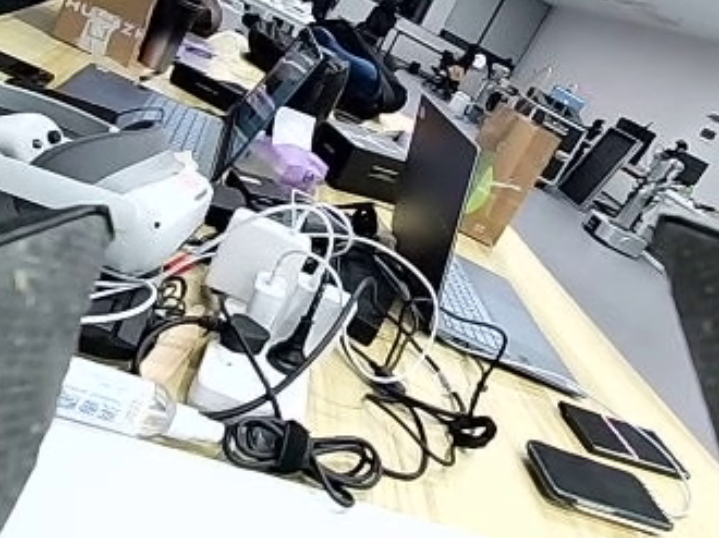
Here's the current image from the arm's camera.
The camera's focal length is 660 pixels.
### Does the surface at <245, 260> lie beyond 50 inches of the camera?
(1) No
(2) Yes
1

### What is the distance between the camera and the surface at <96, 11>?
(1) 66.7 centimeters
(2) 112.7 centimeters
2

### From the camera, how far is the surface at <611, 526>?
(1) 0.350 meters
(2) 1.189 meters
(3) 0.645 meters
3

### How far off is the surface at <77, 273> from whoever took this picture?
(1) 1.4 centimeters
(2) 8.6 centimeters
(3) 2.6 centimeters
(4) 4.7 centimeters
2

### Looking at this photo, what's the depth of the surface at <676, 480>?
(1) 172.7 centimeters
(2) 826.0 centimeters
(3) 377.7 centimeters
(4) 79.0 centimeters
4

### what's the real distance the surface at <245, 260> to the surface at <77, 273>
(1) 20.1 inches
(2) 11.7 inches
1

